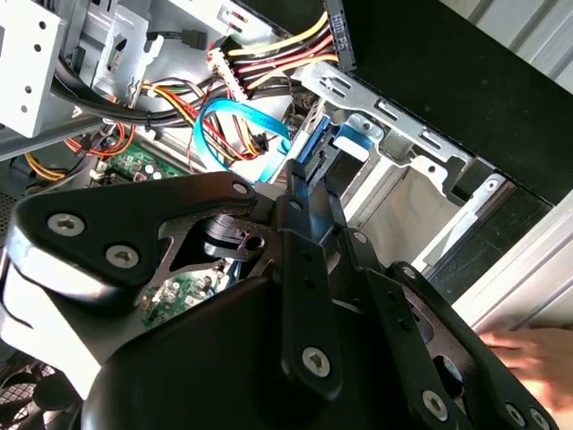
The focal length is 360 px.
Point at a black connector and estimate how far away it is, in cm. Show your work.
Position in the image: (192, 38)
Edge pixels: (182, 37), (207, 42)
Size in pixels = sqrt((207 - 182)^2 + (42 - 37)^2) = 25 px
True size ≈ 2.1 cm
Depth = focal length * true size / size in pixels = 360 * 2.1 / 25 = 30.2 cm
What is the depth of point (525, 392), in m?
0.088
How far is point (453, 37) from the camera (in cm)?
12.6
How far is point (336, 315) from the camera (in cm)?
8.8
